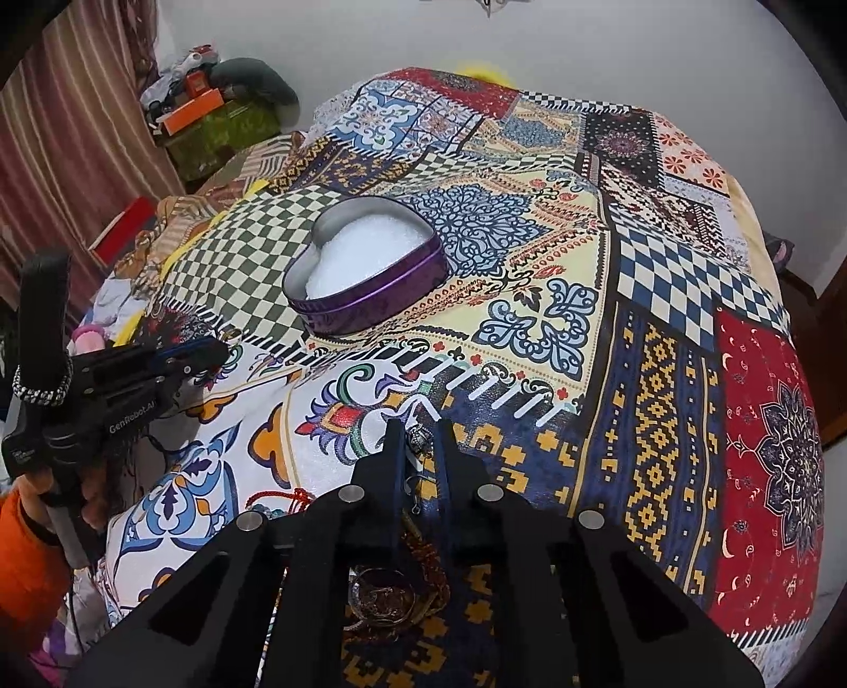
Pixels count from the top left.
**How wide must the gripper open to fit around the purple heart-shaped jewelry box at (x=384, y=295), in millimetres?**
95 millimetres

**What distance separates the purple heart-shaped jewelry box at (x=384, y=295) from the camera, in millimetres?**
183 millimetres

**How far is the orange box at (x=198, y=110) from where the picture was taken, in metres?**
0.872 metres

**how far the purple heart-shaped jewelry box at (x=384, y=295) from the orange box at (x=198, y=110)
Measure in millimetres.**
1489 millimetres

